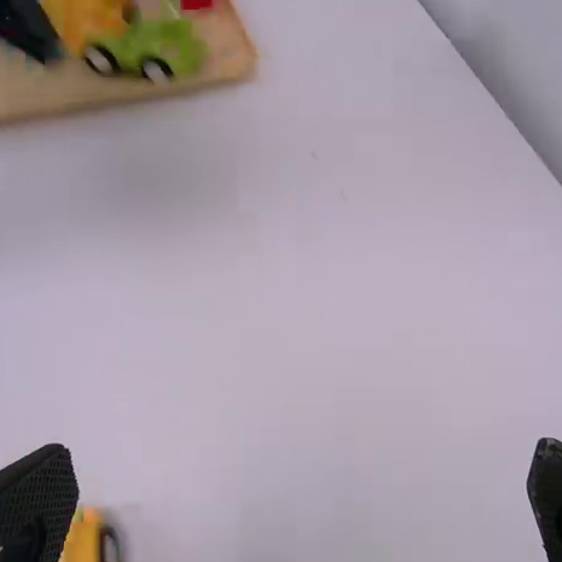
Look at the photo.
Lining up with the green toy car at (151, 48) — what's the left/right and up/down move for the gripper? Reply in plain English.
Shift 119 millimetres left and 86 millimetres up.
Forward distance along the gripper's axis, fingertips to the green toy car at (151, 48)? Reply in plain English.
The green toy car at (151, 48): 353 millimetres.
